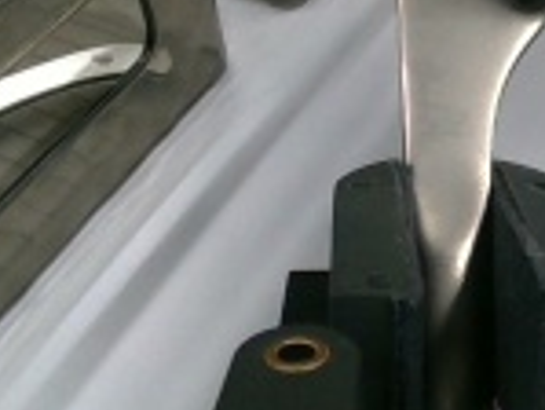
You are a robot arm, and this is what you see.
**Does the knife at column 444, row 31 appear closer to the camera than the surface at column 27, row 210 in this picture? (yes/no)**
Yes.

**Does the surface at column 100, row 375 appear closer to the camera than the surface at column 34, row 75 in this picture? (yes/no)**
Yes.

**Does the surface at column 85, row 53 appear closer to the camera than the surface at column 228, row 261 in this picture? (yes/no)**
No.

